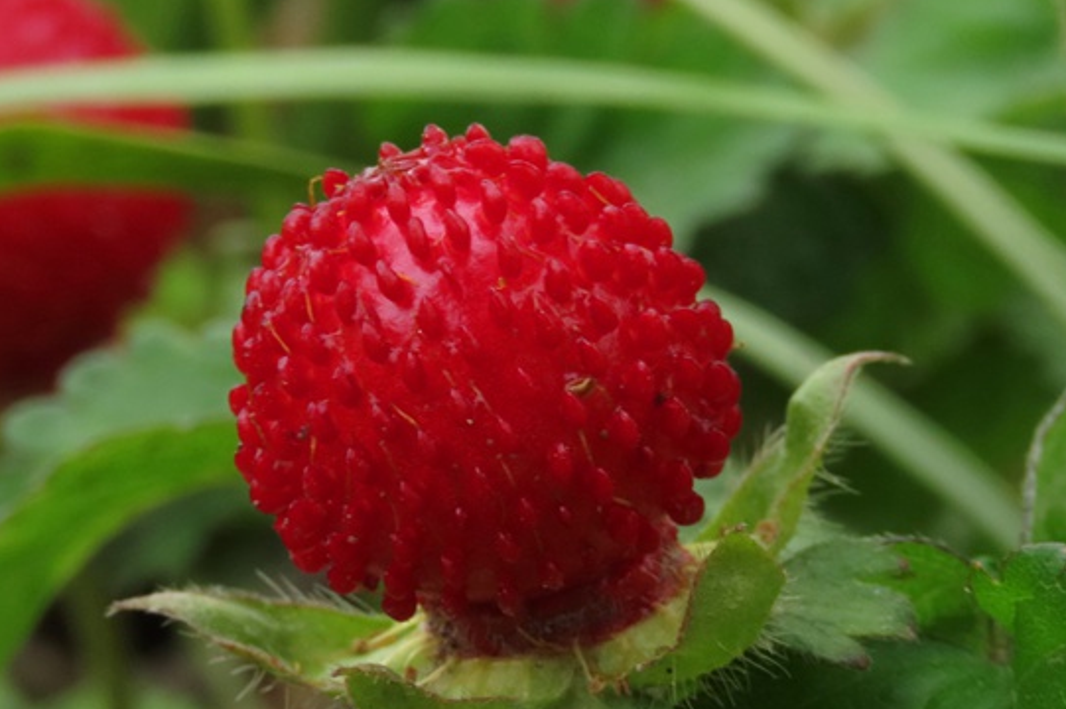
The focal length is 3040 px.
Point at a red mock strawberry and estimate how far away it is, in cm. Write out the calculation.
Pixel: (485, 392)
Opposite edges: (328, 176), (643, 615)
Apparent span = √((643 - 328)² + (615 - 176)²) = 540 px
Physical span ≈ 1.2 cm
Distance = focal length × physical span / apparent span = 3040 × 1.2 / 540 = 6.8 cm
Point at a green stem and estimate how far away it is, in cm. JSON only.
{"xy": [347, 85], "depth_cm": 9.5}
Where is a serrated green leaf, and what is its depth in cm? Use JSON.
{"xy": [934, 708], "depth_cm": 7.2}
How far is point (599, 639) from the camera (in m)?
0.070
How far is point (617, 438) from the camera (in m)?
0.068
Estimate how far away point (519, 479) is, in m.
0.068
